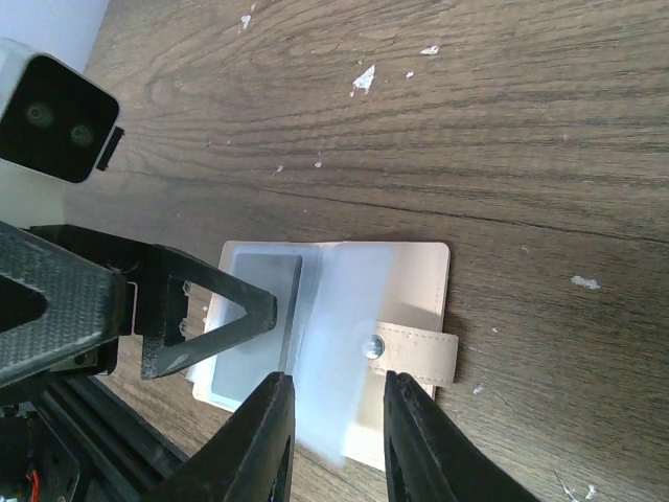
Report the depth value at the surface at (194, 313). No need to be exact. 11in.
depth of the surface at (98, 55)
No need to be exact. 21in.
Can you tell how far the surface at (38, 381) is from the camera? No need to be exact. 6in.
How far apart, point to point, are the surface at (491, 236) and the surface at (98, 55)? No need to be exact. 23in.
